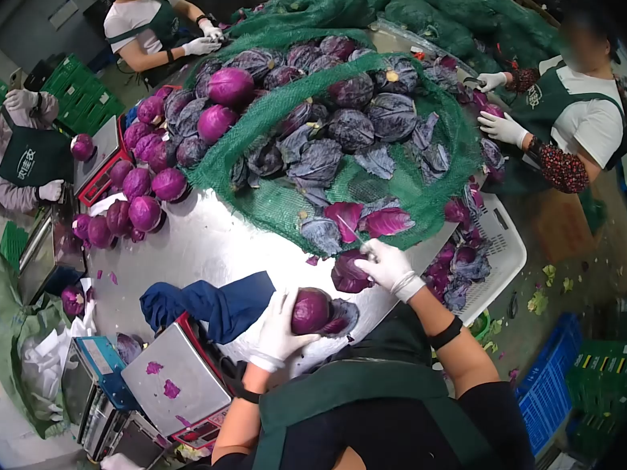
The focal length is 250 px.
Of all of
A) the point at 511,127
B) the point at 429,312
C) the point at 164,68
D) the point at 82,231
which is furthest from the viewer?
the point at 164,68

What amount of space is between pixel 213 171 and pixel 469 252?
3.311ft

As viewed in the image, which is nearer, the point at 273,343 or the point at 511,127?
the point at 273,343

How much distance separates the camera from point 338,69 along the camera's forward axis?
45.6 cm

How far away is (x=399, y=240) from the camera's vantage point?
556 mm

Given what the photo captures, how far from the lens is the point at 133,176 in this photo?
57.9 cm

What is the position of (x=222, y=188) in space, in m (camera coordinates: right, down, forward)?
(-0.199, -0.102, 0.512)

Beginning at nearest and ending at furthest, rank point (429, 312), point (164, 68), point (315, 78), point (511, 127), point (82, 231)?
point (429, 312) → point (315, 78) → point (511, 127) → point (82, 231) → point (164, 68)

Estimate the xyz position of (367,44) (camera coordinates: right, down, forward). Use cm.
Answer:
(20.4, -66.7, 66.2)

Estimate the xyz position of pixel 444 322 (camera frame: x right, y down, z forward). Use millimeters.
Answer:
(222, 146, 353)

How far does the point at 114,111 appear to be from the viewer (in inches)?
71.25

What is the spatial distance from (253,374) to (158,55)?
1.19 m

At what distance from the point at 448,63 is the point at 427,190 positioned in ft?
1.82

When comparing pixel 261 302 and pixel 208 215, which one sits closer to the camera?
pixel 261 302

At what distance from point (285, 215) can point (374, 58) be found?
18.30 inches

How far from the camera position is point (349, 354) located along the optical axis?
0.49m

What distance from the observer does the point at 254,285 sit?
0.57m

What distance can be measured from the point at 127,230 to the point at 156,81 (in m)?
0.77

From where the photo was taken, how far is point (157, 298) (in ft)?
1.85

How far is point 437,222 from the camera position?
558 millimetres

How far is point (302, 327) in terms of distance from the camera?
460mm

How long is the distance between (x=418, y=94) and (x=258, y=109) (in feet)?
1.77

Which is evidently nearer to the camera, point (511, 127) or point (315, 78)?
point (315, 78)
